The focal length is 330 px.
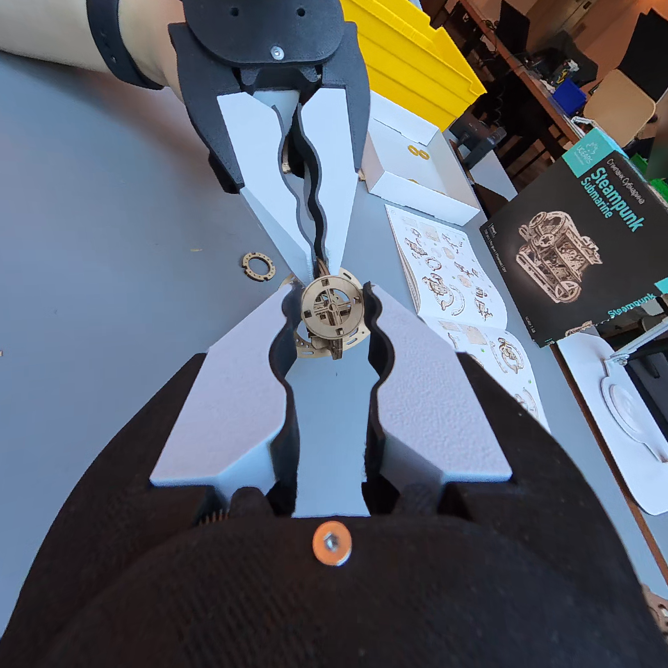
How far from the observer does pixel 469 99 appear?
0.496m

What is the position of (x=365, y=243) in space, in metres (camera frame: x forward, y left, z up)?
(0.335, -0.033, 0.094)

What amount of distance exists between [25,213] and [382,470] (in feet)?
0.793

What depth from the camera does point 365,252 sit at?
32.9 centimetres

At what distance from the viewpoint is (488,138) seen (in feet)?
1.780

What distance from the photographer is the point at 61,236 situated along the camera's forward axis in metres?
0.194

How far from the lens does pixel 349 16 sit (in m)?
0.378

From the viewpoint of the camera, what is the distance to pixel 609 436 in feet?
1.278

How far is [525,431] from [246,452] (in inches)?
2.35

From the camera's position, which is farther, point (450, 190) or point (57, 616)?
point (450, 190)

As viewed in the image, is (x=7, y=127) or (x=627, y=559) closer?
(x=627, y=559)

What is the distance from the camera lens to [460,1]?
218.0cm

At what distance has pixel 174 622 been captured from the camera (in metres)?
0.045

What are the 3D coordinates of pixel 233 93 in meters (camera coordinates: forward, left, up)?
(0.146, 0.046, 0.111)

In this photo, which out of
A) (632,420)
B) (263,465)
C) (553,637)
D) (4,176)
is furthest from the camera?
(632,420)

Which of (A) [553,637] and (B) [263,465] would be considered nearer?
(A) [553,637]

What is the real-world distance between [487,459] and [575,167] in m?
0.453

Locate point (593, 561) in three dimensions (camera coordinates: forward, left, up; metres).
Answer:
(0.053, -0.041, -0.035)

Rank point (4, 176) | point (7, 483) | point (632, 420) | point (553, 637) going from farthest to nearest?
point (632, 420)
point (4, 176)
point (7, 483)
point (553, 637)

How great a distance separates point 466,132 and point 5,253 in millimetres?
717

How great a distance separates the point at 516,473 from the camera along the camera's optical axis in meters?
0.065

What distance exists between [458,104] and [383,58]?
153 mm

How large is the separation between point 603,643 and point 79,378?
8.08 inches
